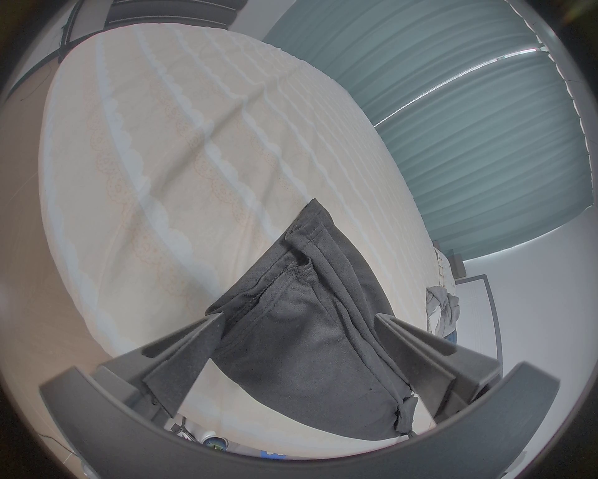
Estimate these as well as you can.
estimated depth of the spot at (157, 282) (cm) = 8.4
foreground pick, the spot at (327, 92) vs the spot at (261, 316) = spot at (261, 316)
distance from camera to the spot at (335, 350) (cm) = 15.3
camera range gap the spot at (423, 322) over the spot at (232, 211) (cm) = 32.2
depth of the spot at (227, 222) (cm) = 12.9
